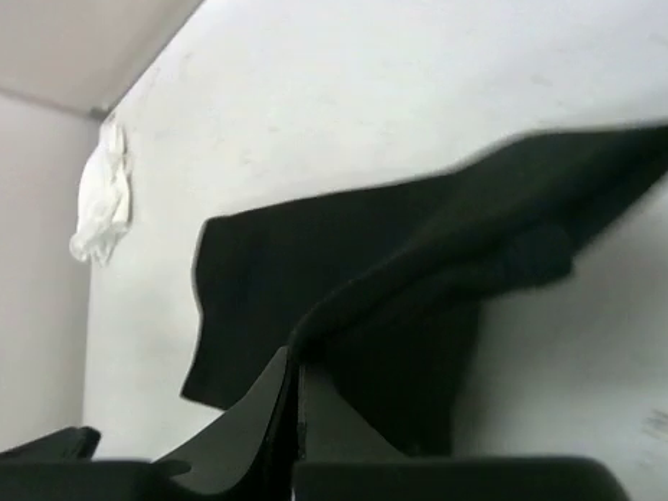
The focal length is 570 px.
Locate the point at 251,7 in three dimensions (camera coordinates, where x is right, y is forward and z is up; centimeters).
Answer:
(-7.5, 51.7, 21.7)

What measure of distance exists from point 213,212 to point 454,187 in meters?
0.283

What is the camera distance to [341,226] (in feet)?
1.187

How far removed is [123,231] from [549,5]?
0.557 m

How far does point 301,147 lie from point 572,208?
251 mm

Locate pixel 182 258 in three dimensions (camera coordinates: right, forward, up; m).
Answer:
(-0.150, 0.556, -0.008)

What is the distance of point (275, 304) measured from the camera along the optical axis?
1.337 feet

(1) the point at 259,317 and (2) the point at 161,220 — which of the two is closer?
(1) the point at 259,317

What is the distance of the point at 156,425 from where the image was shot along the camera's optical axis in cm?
55.1

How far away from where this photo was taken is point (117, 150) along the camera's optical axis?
2.394ft

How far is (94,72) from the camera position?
2.560 ft

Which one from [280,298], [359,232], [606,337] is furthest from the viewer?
[280,298]

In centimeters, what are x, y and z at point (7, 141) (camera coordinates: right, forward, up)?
(-47.7, 81.9, 15.9)

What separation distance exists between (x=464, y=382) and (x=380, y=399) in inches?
1.76

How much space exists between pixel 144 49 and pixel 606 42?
2.026 feet

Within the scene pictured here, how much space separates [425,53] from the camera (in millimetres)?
338

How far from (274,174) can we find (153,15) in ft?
1.144

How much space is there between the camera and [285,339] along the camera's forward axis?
391 millimetres

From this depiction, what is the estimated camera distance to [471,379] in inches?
10.96

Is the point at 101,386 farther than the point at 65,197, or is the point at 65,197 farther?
the point at 65,197

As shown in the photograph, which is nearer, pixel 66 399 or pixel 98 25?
pixel 98 25

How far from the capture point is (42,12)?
651 millimetres

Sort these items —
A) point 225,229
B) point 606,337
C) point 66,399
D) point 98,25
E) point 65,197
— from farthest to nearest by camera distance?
point 65,197 > point 66,399 > point 98,25 > point 225,229 > point 606,337
